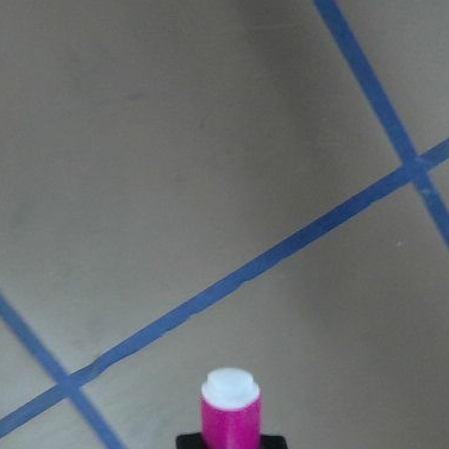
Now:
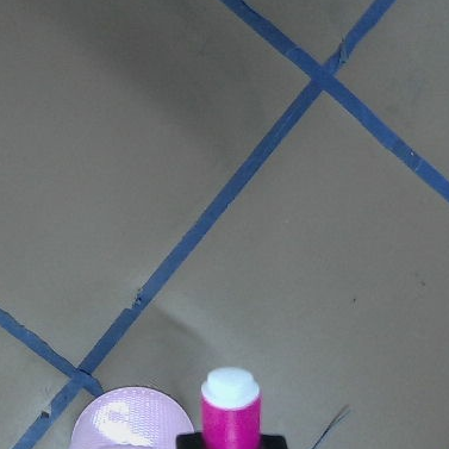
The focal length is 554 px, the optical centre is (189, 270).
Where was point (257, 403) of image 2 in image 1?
moved
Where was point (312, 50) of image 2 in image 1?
[62, 360]
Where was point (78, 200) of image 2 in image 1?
out of view
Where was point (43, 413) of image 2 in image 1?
out of view
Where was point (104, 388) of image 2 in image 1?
out of view
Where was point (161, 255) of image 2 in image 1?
out of view
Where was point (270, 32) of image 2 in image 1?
[22, 332]
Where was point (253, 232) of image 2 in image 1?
out of view
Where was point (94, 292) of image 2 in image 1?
out of view
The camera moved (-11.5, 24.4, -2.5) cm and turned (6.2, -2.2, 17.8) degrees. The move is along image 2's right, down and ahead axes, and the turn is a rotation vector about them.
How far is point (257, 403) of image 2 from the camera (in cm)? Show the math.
In image 1: it moved, so can't triangulate
Depth ≈ 14.7 cm
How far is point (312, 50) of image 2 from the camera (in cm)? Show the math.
In image 1: (62, 360)
Lens distortion: small
Corrected for the turn = (62, 360) rotated by (-6.2, 2.2, -17.8) degrees = (124, 453)
Shift in y = 453 − 50 = 403 px
Pixels from centre = 453 − 270 = 183 px
Depth = (focal length × move down − pixels from centre × move ahead) ÷ shift = (554 × 24.4 − 183 × (-2.5)) ÷ 403 = (13517.6 − (-457.5)) ÷ 403 = 13975.1 ÷ 403 = 34.7 cm
